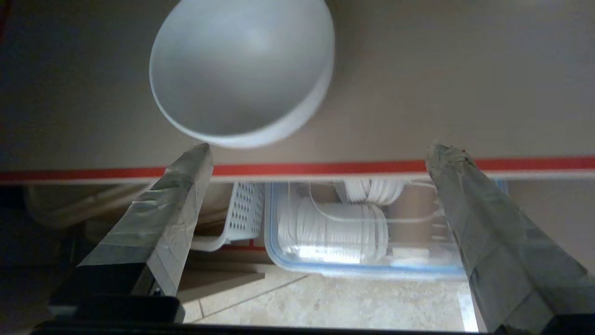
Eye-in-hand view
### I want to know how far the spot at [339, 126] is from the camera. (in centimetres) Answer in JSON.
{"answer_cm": 22.4}

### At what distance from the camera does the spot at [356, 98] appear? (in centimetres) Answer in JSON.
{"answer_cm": 22.7}

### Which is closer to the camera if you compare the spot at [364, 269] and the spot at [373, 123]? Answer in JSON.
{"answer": "spot at [373, 123]"}

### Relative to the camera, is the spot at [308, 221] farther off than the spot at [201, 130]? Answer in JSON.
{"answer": true}

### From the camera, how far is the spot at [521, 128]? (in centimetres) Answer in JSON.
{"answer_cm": 19.6}

